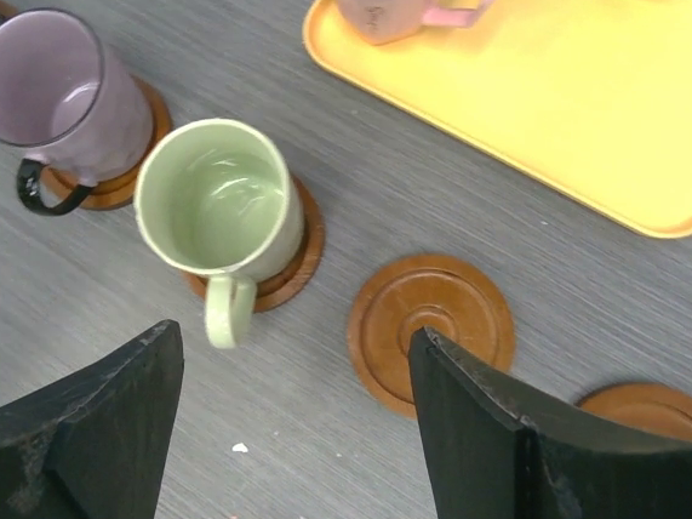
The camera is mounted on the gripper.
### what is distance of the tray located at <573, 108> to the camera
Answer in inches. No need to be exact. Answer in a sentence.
The tray located at <573, 108> sits 15 inches from the camera.

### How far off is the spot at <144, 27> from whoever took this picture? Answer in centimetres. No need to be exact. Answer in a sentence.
From the lens, the spot at <144, 27> is about 41 centimetres away.

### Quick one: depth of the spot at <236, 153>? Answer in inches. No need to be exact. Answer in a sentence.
In this image, the depth of the spot at <236, 153> is roughly 13 inches.

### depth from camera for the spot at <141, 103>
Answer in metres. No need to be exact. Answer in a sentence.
The spot at <141, 103> appears at a camera distance of 0.36 metres.

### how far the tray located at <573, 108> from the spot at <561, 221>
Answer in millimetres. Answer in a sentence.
Taking depth into account, the tray located at <573, 108> and the spot at <561, 221> are 80 millimetres apart.

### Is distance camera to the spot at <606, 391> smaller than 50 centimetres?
Yep.

